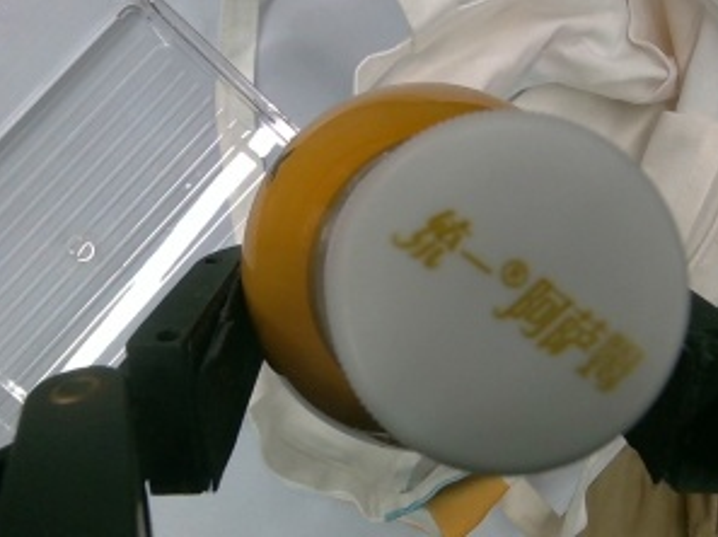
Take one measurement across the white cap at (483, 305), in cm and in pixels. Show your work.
Actual span ≈ 3.7 cm
Edge pixels: (351, 379), (664, 205)
Span in the image = √((664 - 351)² + (379 - 205)²) = 358 px
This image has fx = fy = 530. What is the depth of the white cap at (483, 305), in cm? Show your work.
Depth = focal length · actual span / span in the image = 530 · 3.7 / 358 = 5.5 cm
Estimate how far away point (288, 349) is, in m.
0.08
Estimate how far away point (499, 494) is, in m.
0.26
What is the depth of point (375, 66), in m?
0.24
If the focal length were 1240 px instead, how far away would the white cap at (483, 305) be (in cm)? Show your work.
Depth = focal length · actual span / span in the image = 1240 · 3.7 / 358 = 12.8 cm
